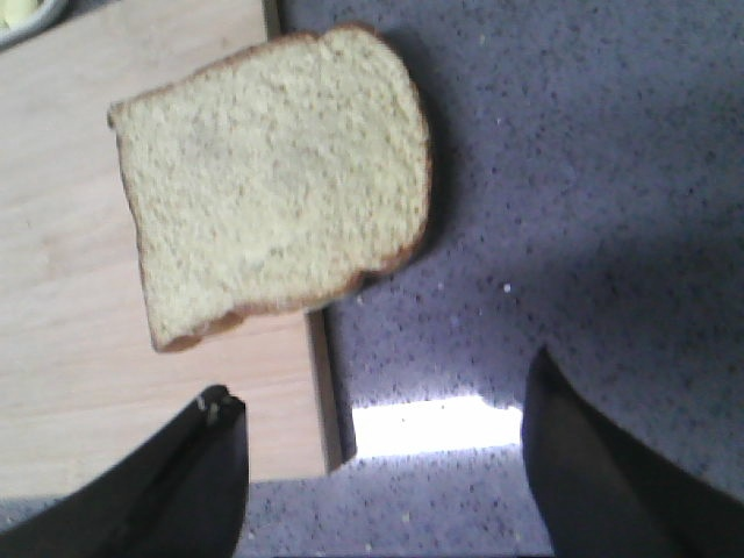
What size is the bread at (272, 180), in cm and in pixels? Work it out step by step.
Physical size ≈ 11.9 cm
Edges: (235, 55), (311, 306)
Size in pixels = √((311 − 235)² + (306 − 55)²) = 262 px
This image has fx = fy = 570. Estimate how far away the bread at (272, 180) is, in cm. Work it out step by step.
Depth = focal length × physical size / size in pixels = 570 × 11.9 / 262 = 25.9 cm
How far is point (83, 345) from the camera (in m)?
0.30
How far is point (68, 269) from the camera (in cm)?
30.3
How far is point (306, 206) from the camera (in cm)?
24.1
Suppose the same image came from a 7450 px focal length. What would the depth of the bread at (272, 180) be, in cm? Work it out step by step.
Depth = focal length × physical size / size in pixels = 7450 × 11.9 / 262 = 338.4 cm
